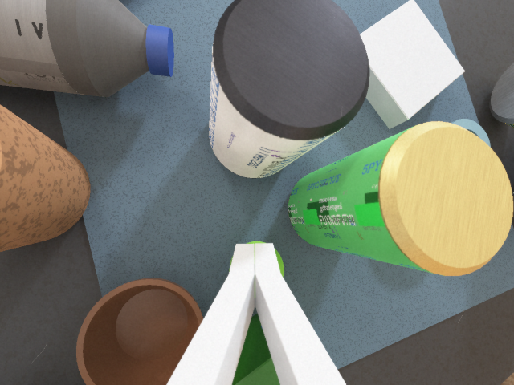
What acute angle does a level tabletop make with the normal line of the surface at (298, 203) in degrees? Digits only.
0
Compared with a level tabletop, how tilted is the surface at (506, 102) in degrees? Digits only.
90
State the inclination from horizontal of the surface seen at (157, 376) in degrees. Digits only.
68
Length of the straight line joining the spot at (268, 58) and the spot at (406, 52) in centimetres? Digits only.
19.3
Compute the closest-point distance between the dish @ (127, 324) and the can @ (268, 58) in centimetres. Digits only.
9.0
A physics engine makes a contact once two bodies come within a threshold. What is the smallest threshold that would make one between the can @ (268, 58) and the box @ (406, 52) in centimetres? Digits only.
7.8
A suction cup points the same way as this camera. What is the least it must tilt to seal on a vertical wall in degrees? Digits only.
77
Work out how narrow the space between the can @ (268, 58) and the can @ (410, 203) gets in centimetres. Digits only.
1.7
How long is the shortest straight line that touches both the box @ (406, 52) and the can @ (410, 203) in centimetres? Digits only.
7.3
